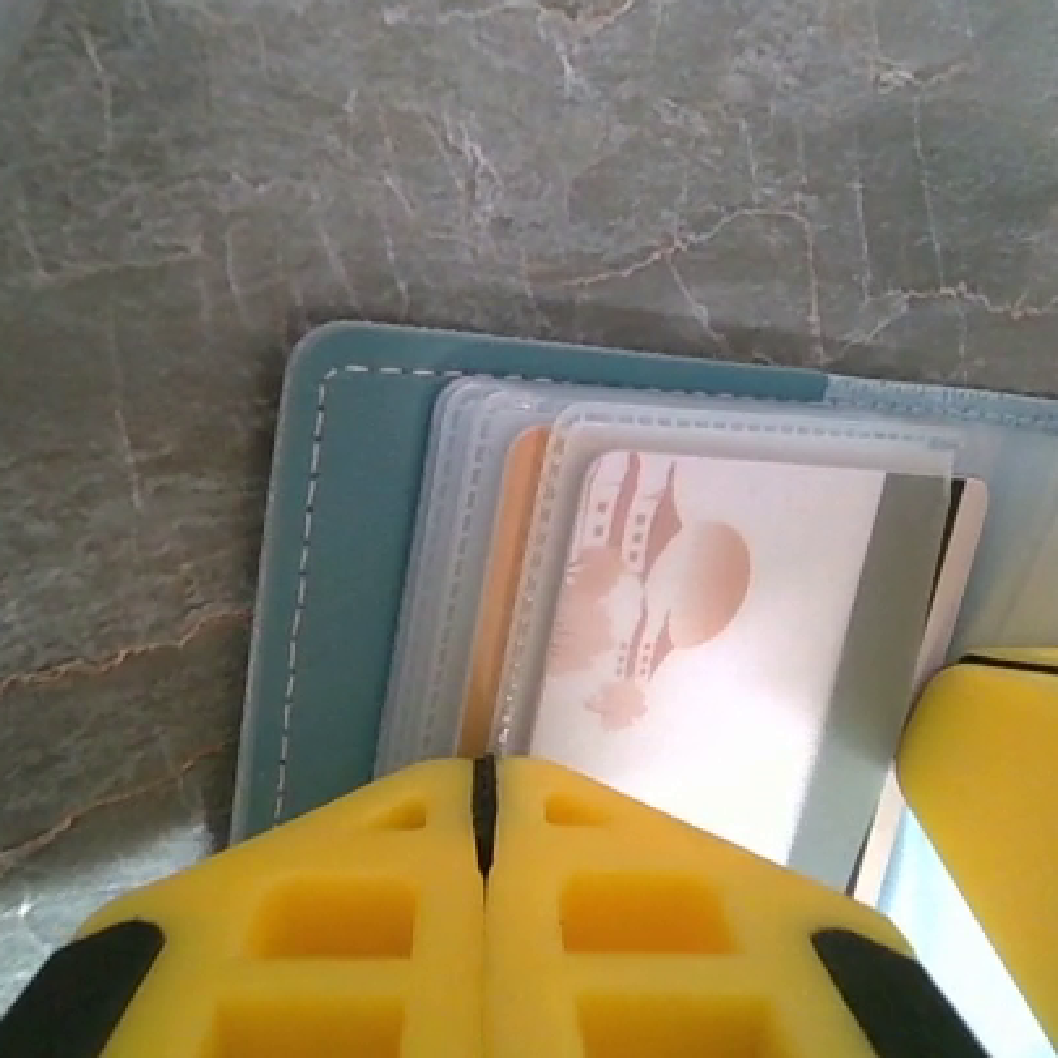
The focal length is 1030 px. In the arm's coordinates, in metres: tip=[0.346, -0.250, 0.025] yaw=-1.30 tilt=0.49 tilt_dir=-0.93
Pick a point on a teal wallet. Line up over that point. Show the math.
Teal wallet: at (364, 380)
Where the gripper would land: (428, 743)
Gap right in the image ≈ -0.006 m
Gap up in the image ≈ 0.039 m
Image right, in the arm's axes = (cos(yaw), sin(yaw)) = (cos(-1.30), sin(-1.30)) = (0.267, -0.964)
Image up, in the arm's axes = (-sin(yaw), cos(yaw)) = (0.964, 0.267)
Move = gap right × image right + gap up × image up = -0.006 × (0.267, -0.964) + 0.039 × (0.964, 0.267) = (0.036, 0.016) m
Goal = tip + move = (0.346, -0.250) + (0.036, 0.016) = (0.382, -0.234) m
Distance to move = √(0.036² + 0.016²) = 0.039 m
Lined up before the move (within 0.02 m)? 0.039 ≥ 0.02, so no
